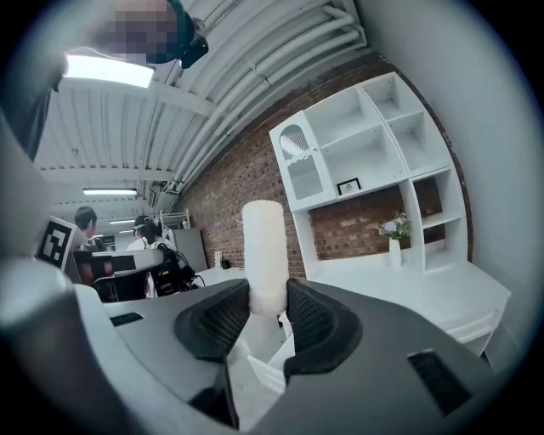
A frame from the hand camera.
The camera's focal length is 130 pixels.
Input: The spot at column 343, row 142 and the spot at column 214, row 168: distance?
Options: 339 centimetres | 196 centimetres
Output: 196 centimetres
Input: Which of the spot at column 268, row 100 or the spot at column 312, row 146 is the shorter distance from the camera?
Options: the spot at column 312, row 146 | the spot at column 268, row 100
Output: the spot at column 312, row 146
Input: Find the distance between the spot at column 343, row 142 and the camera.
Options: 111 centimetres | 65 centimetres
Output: 65 centimetres
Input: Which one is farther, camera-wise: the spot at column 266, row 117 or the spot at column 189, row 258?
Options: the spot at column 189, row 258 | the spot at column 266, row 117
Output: the spot at column 189, row 258
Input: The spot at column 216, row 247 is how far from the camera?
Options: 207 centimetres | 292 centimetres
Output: 207 centimetres
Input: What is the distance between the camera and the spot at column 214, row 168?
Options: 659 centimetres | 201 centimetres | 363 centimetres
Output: 201 centimetres
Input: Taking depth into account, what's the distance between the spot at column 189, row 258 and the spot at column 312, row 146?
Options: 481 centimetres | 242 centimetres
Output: 242 centimetres
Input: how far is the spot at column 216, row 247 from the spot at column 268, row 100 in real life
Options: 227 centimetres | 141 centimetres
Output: 227 centimetres
